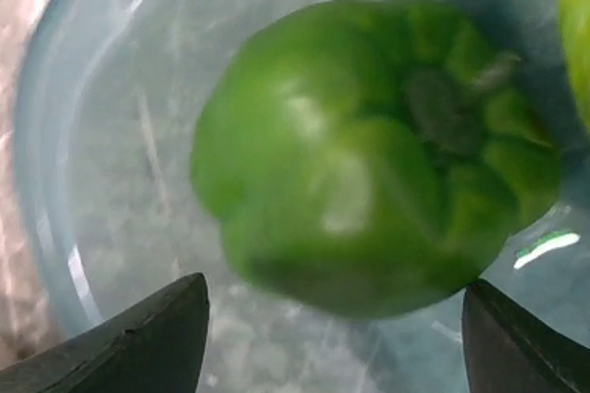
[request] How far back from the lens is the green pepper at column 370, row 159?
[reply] Approximately 11.9 cm.
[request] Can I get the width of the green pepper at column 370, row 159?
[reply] Approximately 7.6 cm.
